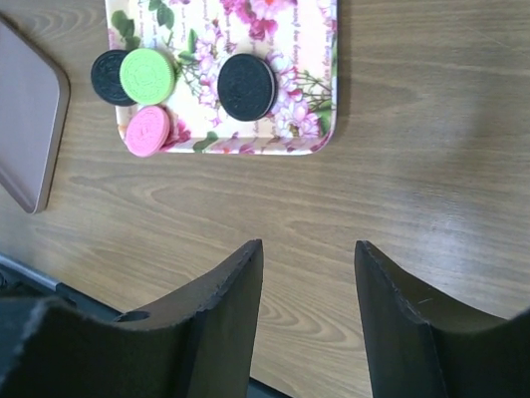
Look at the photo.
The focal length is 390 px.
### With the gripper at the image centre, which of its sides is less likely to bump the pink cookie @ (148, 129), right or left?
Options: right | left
right

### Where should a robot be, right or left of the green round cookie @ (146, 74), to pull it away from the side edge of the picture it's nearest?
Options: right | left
right

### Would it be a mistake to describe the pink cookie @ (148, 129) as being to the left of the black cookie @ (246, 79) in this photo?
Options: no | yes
no

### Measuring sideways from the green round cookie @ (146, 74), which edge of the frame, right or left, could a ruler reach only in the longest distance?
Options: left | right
right

